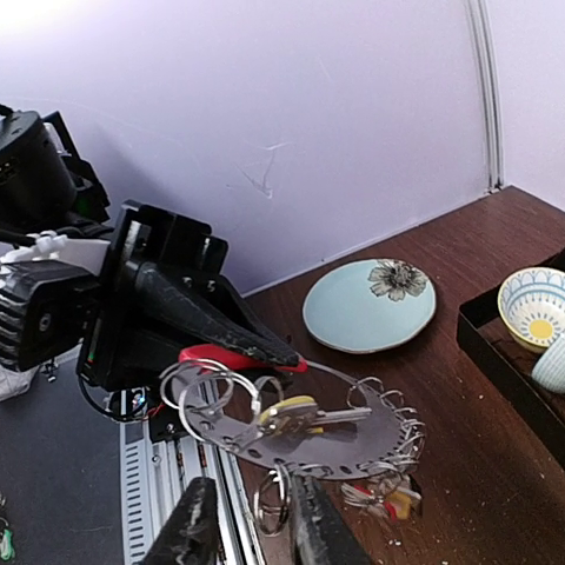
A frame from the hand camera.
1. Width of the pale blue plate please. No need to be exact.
192 mm
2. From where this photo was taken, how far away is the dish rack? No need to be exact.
276 mm
